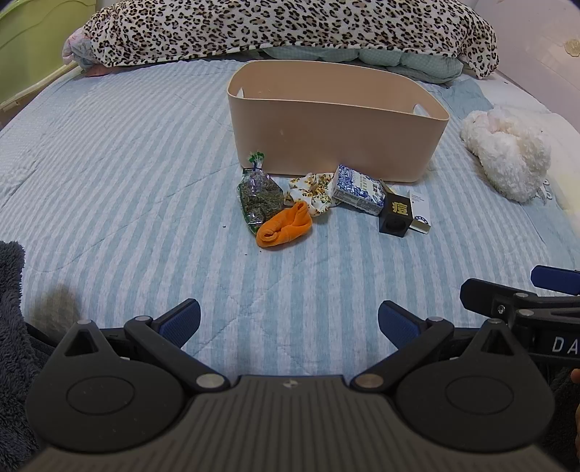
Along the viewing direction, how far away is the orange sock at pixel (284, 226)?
11.2 inches
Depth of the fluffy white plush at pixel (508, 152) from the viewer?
13.4 inches
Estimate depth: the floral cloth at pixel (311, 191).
12.5 inches
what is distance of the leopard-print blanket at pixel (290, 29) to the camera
24.1 inches
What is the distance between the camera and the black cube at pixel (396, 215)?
11.5 inches
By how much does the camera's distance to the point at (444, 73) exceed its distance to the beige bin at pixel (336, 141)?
15.5 inches
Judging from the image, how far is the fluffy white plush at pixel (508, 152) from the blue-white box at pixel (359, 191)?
12.3 inches
